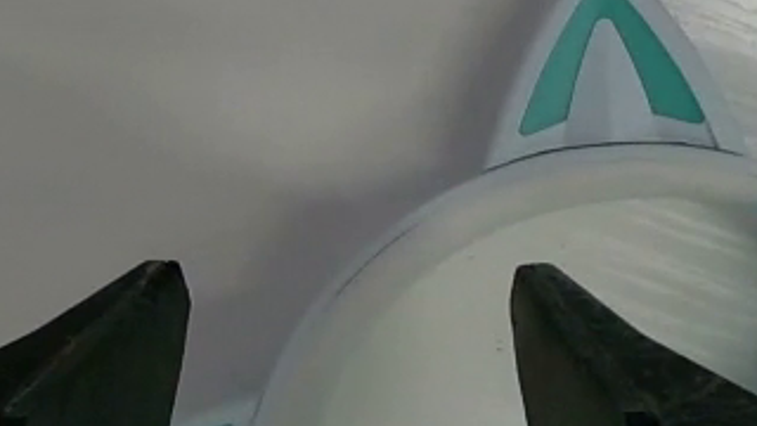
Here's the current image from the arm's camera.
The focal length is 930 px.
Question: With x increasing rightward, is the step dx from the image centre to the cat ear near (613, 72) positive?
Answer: yes

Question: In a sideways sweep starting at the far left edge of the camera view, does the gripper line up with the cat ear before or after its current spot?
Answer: after

